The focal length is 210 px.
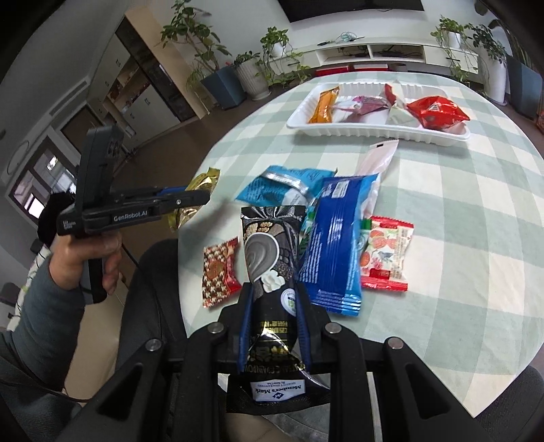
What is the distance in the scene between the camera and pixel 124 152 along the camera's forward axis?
3.870 metres

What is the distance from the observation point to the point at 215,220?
277mm

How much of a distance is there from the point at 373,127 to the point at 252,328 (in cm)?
26.0

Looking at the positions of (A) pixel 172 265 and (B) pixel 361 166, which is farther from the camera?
(A) pixel 172 265

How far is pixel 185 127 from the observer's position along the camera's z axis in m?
2.754

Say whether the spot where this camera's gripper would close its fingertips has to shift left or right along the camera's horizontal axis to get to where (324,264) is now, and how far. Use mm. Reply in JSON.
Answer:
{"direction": "right", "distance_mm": 36}

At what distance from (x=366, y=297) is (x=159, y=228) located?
161.9 cm

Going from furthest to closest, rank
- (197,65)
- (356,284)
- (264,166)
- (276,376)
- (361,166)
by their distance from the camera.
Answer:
1. (197,65)
2. (264,166)
3. (361,166)
4. (356,284)
5. (276,376)

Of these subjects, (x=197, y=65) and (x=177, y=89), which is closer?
(x=197, y=65)

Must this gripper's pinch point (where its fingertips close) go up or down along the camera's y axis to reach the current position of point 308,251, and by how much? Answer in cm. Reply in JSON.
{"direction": "up", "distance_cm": 2.5}

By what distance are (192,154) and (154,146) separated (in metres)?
2.024

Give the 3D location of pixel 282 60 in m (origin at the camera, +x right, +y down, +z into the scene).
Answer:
(0.091, -1.709, 1.485)

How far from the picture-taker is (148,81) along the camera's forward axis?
217.7 centimetres

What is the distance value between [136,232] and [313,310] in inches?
79.00

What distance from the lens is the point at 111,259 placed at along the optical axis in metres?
0.185

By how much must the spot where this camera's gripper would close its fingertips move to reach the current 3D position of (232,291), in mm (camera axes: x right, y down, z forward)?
(-40, 16, 62)

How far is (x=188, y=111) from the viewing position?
8.452 feet

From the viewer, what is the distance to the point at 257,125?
0.404 metres

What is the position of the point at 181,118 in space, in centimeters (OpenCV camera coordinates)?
(-149.5, -192.0, 275.9)

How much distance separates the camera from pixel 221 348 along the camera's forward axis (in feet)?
0.223

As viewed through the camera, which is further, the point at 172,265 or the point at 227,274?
the point at 172,265

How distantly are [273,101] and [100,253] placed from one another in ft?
1.677

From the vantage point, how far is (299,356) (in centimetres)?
8.2

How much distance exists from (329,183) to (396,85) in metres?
0.286

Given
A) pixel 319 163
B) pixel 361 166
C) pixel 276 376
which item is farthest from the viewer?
pixel 319 163

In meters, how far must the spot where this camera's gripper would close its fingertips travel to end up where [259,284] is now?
0.028

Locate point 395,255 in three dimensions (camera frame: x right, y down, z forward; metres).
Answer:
(0.094, 0.015, 0.140)
